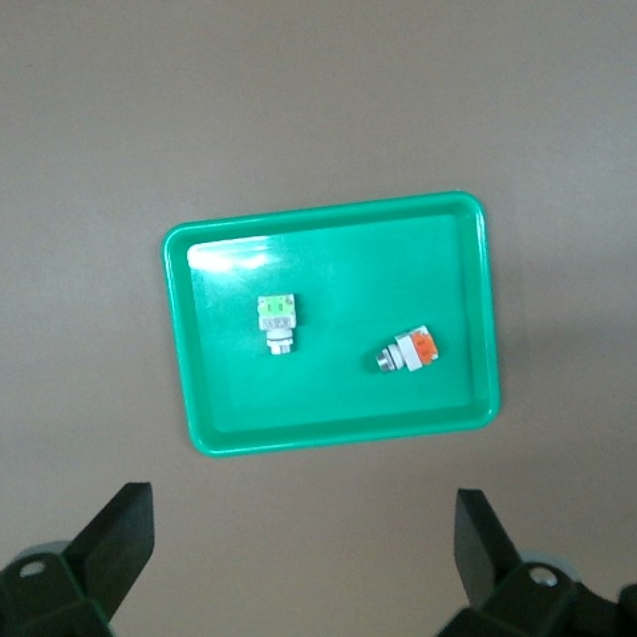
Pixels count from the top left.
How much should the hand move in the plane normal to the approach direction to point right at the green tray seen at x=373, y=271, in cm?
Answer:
4.9 right / 8.4 up
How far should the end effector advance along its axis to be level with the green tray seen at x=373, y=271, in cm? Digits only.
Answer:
40.5
